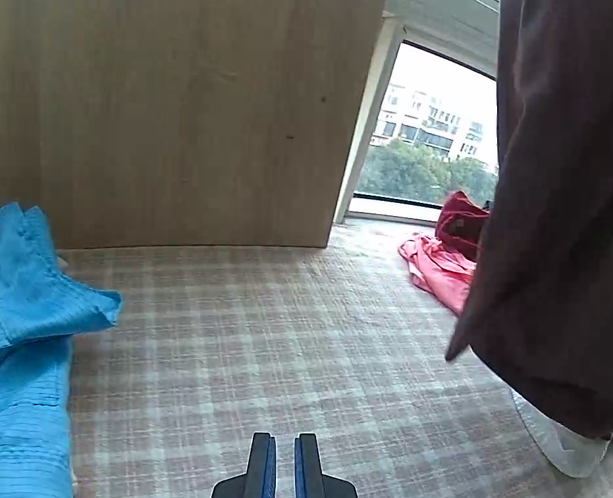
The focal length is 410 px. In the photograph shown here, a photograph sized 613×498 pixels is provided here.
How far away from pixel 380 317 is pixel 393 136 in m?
0.33

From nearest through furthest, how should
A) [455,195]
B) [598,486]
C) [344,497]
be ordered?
[344,497], [598,486], [455,195]

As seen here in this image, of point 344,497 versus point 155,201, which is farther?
point 155,201

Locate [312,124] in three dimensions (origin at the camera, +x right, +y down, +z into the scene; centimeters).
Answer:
(0.8, -15.3, 47.9)

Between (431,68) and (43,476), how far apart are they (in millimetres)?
693

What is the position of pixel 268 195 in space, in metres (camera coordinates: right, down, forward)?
(-0.047, -0.068, 0.504)

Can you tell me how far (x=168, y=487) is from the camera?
0.795 ft

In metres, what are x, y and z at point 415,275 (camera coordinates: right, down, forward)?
(0.153, 0.034, 0.554)

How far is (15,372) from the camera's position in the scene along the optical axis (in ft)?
0.76

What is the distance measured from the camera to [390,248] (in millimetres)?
616

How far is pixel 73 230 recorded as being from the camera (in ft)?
1.42

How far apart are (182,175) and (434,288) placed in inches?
14.12

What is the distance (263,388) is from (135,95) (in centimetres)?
33.3

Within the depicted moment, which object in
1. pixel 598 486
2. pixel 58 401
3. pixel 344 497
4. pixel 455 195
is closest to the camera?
pixel 344 497

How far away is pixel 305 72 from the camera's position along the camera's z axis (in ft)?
1.46

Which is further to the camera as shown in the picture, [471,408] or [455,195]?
[455,195]

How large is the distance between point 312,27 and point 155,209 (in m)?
0.28

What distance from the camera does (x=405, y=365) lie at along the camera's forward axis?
410mm

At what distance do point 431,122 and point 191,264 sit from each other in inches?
18.21

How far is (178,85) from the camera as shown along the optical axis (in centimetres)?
40.5

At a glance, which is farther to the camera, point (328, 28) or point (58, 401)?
point (328, 28)

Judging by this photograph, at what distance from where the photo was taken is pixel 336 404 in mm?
345

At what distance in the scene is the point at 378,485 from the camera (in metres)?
0.28
